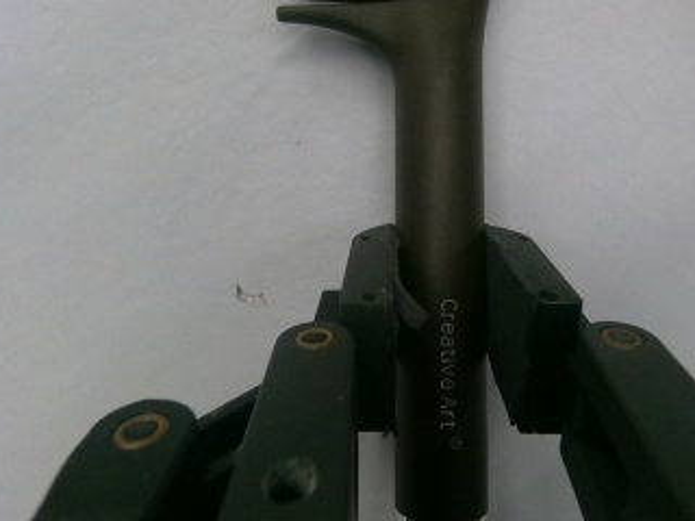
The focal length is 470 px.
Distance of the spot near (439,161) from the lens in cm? The range from the camera to the spot near (439,161) is 8.7 cm.
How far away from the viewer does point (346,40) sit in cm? The camera is separated from point (346,40) by 11.2 cm.
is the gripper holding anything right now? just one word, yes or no yes
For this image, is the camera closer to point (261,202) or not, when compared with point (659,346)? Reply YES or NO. NO.
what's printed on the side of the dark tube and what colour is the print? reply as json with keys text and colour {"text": "Creative Art ®", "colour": "white"}
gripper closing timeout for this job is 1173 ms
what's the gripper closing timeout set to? the gripper closing timeout is set to 1173 ms.
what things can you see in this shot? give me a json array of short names ["dark cylindrical object with a curved arm at the top", "black gripper jaws", "pale surface", "small dark mark on the surface"]
